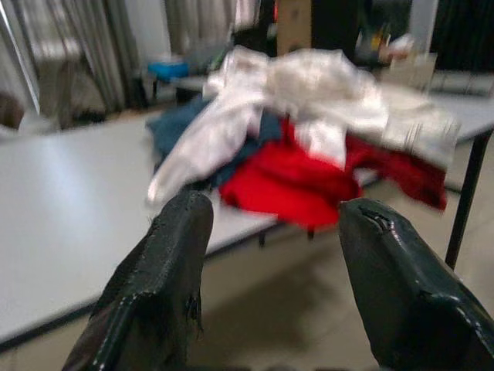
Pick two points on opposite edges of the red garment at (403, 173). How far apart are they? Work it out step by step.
Real size ≈ 15.6 cm
Endpoints: (347, 150), (444, 190)
Apparent size = √((444 − 347)² + (190 − 150)²) = 105 px
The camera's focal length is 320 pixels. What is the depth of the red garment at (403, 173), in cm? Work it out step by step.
Depth = focal length × real size / apparent size = 320 × 15.6 / 105 = 47.5 cm
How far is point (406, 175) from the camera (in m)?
0.454
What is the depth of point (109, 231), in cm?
38.5
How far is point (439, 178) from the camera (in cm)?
46.4
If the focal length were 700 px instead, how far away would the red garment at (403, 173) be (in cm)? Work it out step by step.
Depth = focal length × real size / apparent size = 700 × 15.6 / 105 = 104.0 cm
